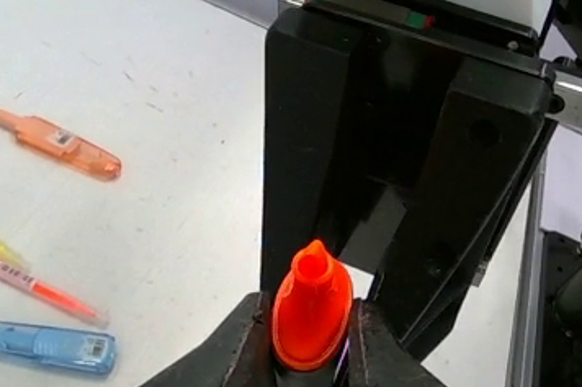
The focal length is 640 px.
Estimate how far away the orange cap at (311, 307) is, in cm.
13.6
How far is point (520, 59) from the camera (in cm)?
13.9
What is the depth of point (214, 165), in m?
0.558
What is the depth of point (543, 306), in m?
0.567
